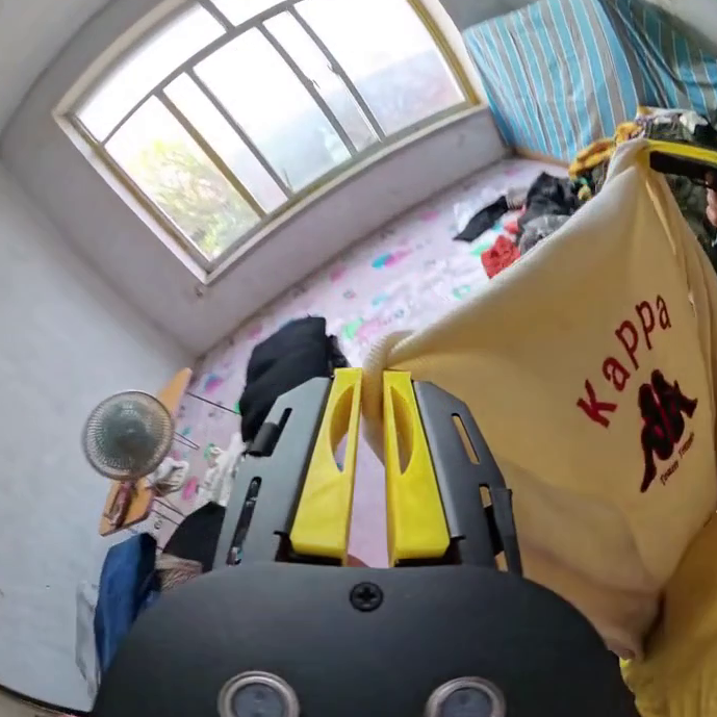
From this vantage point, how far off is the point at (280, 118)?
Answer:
6.0ft
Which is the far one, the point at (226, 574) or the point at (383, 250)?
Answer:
The point at (383, 250)
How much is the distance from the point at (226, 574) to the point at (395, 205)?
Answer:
8.6ft
